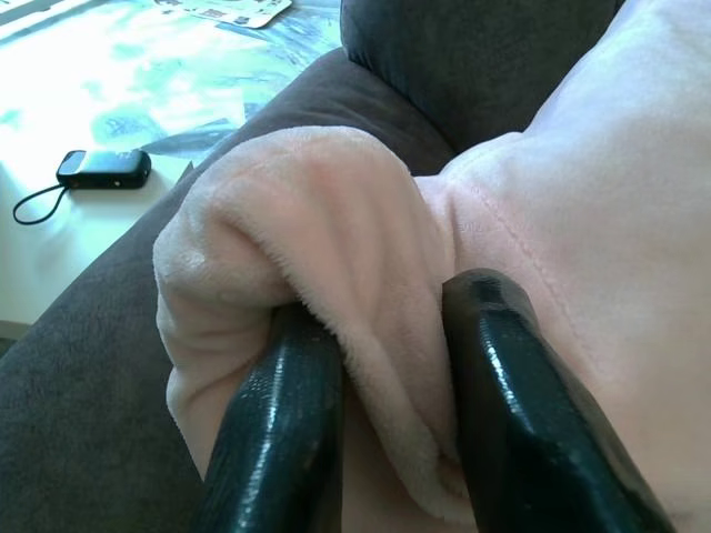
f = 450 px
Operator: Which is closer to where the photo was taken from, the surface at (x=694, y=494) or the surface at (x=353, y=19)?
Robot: the surface at (x=694, y=494)
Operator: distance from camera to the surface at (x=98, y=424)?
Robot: 212 millimeters
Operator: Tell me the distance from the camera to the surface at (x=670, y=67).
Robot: 149 millimeters
